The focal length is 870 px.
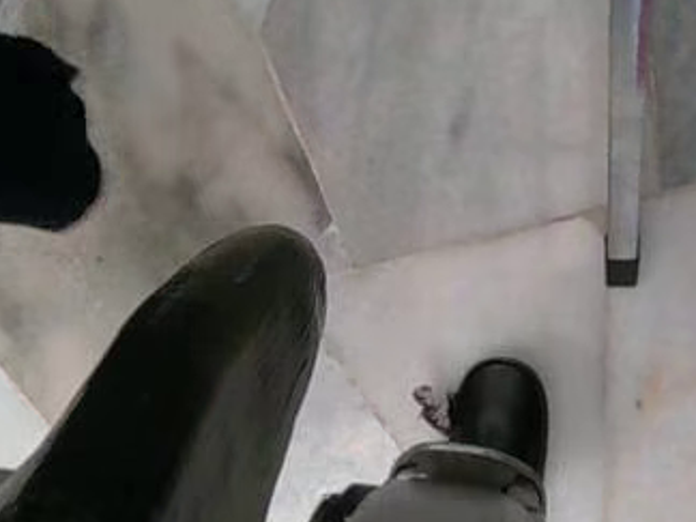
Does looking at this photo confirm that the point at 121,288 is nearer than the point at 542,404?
No

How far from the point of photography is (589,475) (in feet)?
2.00

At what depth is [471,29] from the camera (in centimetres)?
62.9

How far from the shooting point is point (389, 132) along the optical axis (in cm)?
65.0

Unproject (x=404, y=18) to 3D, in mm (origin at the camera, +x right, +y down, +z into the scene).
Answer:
(44, -177, 644)

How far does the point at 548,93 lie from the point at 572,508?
302 millimetres

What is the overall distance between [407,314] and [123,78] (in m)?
0.29

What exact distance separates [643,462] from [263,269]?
1.863 feet

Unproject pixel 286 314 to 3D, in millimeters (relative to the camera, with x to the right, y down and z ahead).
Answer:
(-6, 6, 91)

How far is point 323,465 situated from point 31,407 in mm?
257

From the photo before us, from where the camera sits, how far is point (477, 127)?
0.63 metres

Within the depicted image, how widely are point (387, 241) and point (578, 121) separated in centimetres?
16.5

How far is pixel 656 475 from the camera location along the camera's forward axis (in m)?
0.59

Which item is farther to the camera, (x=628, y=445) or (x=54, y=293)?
(x=54, y=293)

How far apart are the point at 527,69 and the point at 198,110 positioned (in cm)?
25.5

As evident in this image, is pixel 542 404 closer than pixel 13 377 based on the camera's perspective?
Yes

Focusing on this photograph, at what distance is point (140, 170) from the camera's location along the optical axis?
28.10 inches

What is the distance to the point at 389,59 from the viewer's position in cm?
64.8

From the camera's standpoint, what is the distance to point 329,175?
665 mm

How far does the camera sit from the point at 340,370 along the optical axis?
66.7 cm

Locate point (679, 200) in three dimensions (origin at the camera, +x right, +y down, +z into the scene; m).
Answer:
(0.233, -0.043, 0.586)
